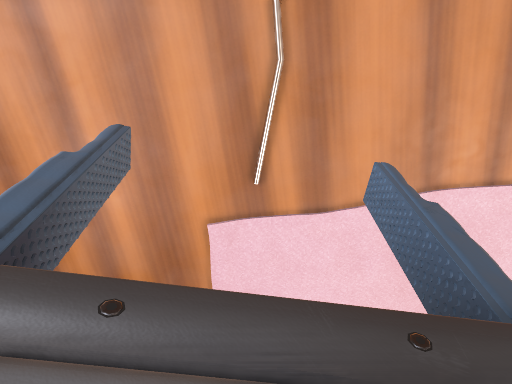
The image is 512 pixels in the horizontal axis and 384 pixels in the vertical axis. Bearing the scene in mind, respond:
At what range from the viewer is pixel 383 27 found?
0.301 metres

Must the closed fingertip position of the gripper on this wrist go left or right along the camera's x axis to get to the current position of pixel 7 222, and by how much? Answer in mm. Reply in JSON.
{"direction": "left", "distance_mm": 66}

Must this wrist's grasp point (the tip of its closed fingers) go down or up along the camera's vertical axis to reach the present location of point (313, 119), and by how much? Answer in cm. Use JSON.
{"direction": "up", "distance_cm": 4.8}

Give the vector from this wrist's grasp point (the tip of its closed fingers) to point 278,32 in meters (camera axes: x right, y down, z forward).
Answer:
(0.019, -0.108, 0.089)

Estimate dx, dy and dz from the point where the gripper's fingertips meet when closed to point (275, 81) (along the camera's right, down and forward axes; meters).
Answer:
(0.018, -0.075, 0.105)

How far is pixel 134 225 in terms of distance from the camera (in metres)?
0.377

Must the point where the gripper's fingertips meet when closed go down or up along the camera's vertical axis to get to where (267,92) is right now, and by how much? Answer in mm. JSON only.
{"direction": "up", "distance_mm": 69}

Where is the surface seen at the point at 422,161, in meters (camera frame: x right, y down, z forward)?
(0.151, -0.028, 0.349)

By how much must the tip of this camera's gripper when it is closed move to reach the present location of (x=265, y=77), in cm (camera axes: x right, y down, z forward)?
(1.0, -8.0, 10.9)

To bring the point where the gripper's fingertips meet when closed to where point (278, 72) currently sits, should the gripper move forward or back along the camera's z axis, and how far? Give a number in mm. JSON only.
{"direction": "forward", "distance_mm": 102}

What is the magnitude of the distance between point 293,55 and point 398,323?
0.269 metres

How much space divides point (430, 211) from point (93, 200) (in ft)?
0.449

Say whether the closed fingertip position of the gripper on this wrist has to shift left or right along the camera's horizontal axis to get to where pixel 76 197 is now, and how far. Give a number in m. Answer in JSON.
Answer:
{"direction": "left", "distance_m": 0.062}

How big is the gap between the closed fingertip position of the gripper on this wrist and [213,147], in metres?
0.142

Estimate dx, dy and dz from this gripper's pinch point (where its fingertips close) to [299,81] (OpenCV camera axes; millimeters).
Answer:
(38, -77, 110)

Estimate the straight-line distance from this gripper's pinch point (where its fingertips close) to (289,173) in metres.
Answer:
0.150

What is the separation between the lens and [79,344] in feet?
0.203

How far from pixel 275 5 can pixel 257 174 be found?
0.138 metres

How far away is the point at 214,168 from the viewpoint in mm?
351

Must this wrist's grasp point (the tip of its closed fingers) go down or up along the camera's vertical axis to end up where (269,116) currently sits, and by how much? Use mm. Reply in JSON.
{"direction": "up", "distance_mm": 49}
